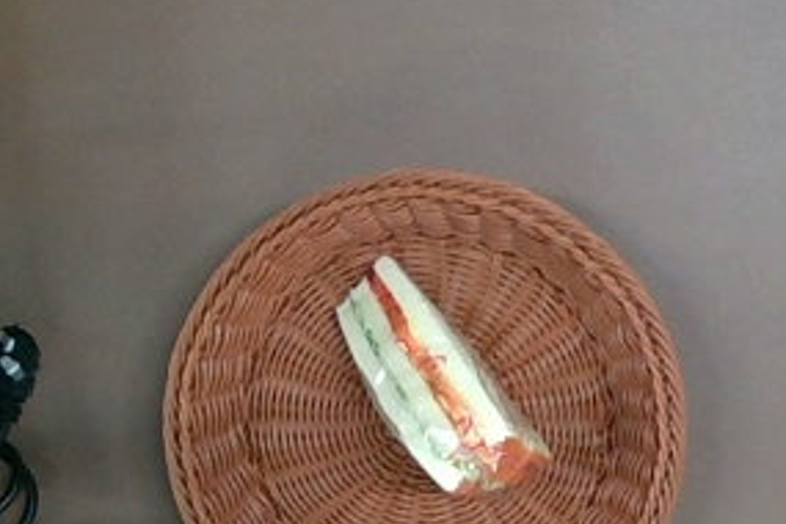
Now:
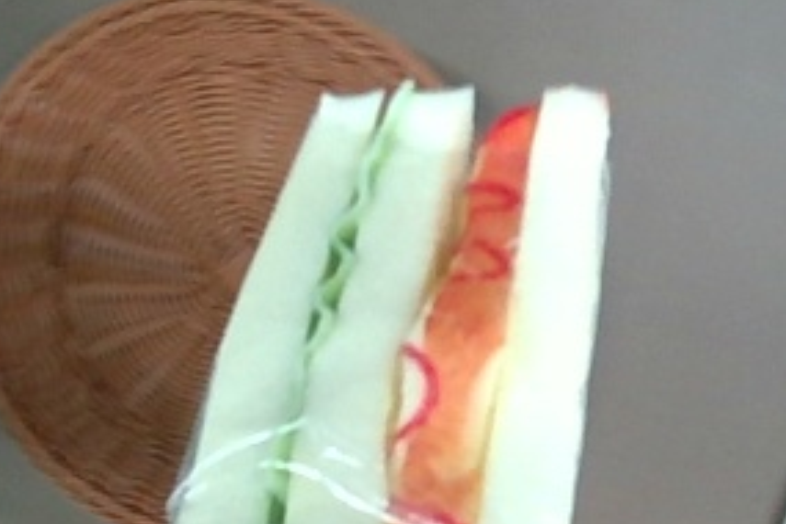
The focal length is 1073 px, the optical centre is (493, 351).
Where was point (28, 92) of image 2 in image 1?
[210, 318]
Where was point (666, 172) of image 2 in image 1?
[756, 224]
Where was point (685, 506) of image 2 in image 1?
out of view
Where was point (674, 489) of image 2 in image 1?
out of view
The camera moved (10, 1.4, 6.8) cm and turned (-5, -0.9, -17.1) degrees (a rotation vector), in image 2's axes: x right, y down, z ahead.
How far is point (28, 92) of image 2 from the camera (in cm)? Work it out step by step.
Same point in image 1: (210, 318)
Lens distortion: small
Without the rotation = (210, 318) rotated by (5, 0.9, 17.1) degrees = (261, 145)
Shift in x = 261 − 28 = 233 px
Pixels from centre = 261 − 493 = -232 px
Depth = (focal length × move right − pixels from centre × move ahead) ÷ shift = (1073 × 10 − (-232) × 6.8) ÷ 233 = (10730 − (-1577.6)) ÷ 233 = 12307.6 ÷ 233 = 52.8 cm
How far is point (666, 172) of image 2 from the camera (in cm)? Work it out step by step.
Same point in image 1: (756, 224)
Lens distortion: small
Without the rotation = (756, 224) rotated by (5, 0.9, 17.1) degrees = (817, 216)
Shift in x = 817 − 666 = 151 px
Pixels from centre = 817 − 493 = 324 px
Depth = (focal length × move right − pixels from centre × move ahead) ÷ shift = (1073 × 10 − 324 × 6.8) ÷ 151 = (10730 − 2203.2) ÷ 151 = 8526.8 ÷ 151 = 56.5 cm
